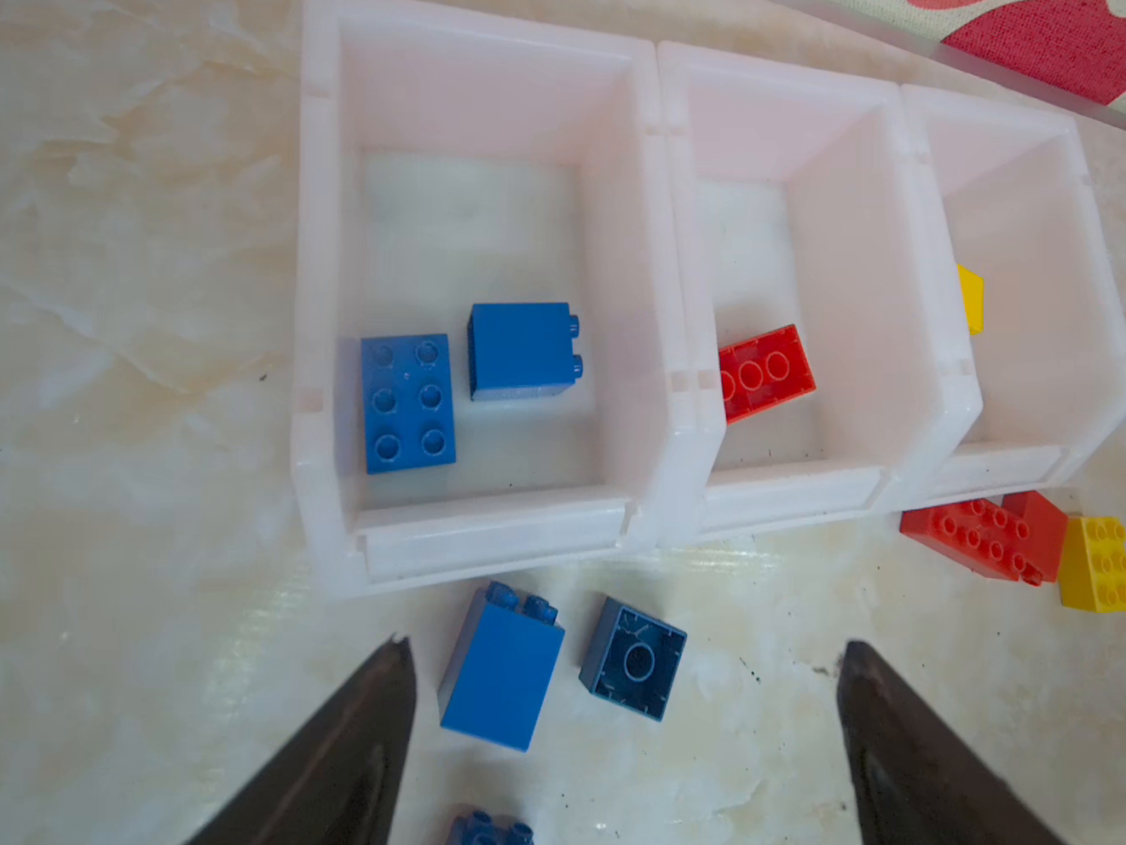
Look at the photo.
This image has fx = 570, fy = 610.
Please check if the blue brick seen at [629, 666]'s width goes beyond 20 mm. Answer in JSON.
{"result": true}

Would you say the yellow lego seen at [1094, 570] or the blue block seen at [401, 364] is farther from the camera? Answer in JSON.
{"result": "yellow lego"}

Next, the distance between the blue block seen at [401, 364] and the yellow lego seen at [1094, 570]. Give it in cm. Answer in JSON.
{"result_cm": 37.4}

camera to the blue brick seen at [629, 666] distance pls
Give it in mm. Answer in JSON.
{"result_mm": 225}

